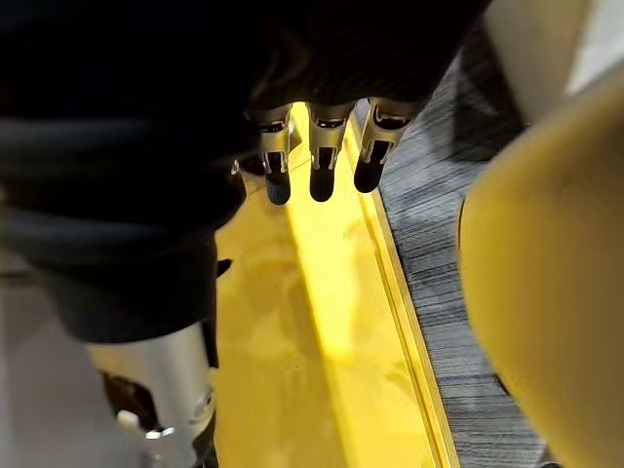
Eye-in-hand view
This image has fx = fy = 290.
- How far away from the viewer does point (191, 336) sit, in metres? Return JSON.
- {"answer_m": 0.065}
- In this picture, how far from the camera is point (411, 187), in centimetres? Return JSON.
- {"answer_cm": 54.3}
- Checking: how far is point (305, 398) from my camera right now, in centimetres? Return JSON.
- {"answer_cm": 46.8}
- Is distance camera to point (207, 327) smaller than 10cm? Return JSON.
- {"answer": true}
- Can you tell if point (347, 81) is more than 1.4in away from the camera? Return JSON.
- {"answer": true}
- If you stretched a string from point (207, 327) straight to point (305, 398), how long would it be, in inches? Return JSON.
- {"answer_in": 18.1}
